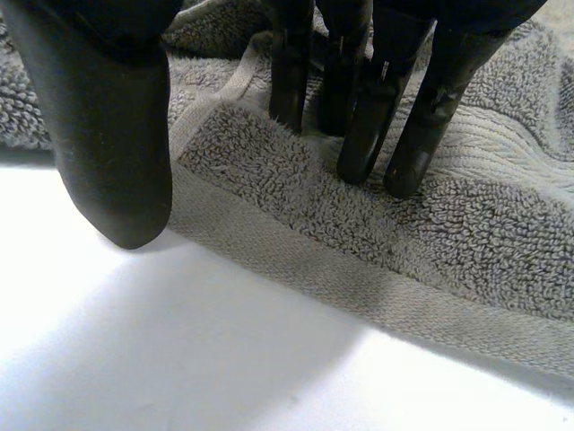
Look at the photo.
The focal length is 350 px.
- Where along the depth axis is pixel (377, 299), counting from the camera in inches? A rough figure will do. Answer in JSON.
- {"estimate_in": 6}
